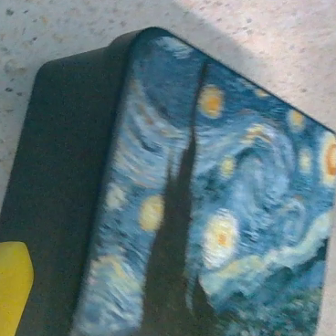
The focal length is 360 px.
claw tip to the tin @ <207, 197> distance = 1.7 inches
